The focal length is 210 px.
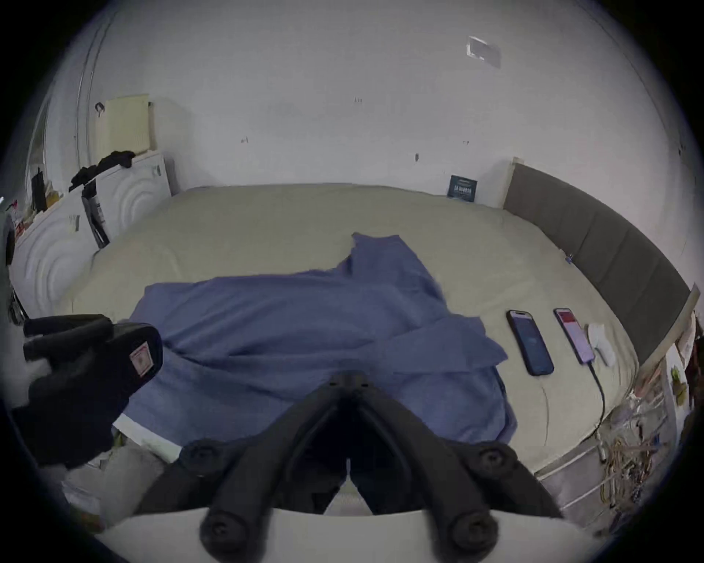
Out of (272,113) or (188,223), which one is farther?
(272,113)

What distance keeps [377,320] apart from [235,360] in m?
0.205

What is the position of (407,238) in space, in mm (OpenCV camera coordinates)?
(150, -118, 543)

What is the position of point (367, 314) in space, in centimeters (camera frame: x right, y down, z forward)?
(2.3, 4.9, 31.0)

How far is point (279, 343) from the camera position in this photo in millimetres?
261

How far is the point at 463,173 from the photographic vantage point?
0.993 m

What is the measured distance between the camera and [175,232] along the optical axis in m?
0.522

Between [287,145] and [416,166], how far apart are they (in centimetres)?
72.1

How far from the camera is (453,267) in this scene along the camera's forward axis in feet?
1.494

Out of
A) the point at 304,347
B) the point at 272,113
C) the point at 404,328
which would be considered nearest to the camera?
the point at 304,347

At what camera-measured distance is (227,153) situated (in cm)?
96.0

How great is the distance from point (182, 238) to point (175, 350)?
44.2 centimetres

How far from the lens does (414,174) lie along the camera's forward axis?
103.1cm

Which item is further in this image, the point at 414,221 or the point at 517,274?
the point at 414,221

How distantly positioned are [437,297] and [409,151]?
3.134 ft

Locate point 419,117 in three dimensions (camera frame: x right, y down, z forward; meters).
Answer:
(0.350, -0.856, 0.830)

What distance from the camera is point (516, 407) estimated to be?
209mm

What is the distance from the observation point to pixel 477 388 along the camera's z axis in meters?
0.220

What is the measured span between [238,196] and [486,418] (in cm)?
109.4

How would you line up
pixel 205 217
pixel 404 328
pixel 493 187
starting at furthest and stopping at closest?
pixel 493 187 > pixel 205 217 > pixel 404 328

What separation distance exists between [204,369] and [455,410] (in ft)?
1.040

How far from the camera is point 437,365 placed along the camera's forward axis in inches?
9.31

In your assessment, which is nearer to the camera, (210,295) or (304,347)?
(304,347)
